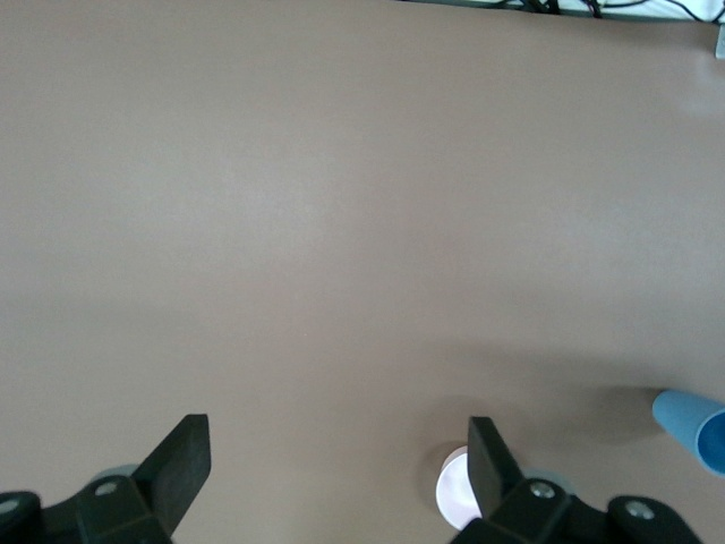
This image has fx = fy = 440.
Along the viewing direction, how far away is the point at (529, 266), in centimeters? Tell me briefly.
I'd say 61.0cm.
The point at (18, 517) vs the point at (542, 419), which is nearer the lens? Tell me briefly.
The nearer one is the point at (18, 517).
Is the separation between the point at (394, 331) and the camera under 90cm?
Yes
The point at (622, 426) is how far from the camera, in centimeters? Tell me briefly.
Roughly 61.8cm.
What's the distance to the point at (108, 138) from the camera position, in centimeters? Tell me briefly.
The depth is 62.7cm.
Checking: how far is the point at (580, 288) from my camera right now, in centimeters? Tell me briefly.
Somewhere near 60.8cm.
